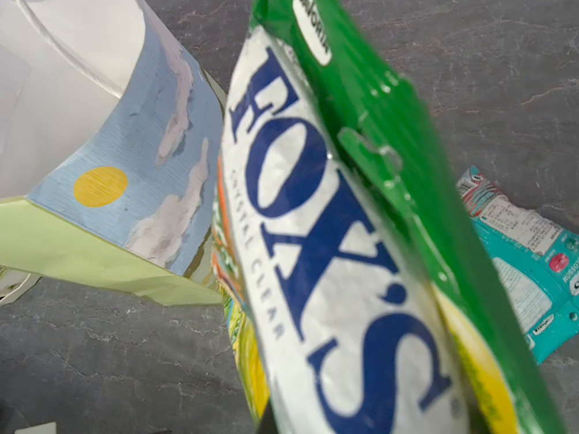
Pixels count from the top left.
(1) Give me the range from the camera to the surface at [47, 358].
Solution: 525 millimeters.
(2) Is it the surface at [286, 30] or the surface at [154, 397] that's farther from the camera?
Solution: The surface at [154, 397].
(3) Would the surface at [91, 347] be farther from the viewpoint than the surface at [186, 159]? Write 1 for yes and 0 for no.
Solution: 1
(4) how far is it the surface at [47, 358] to the surface at [186, 159]
Solution: 380 millimeters.
(5) The surface at [91, 347] is how far from the surface at [154, 397]?
Solution: 112 millimeters.
(6) Taking the surface at [10, 98] as the reference, how far behind it is the surface at [447, 76] in depth?
Solution: 105 millimeters.
(7) Estimate the distance that separates the surface at [286, 30] and the surface at [447, 76].
Solution: 436 millimeters.
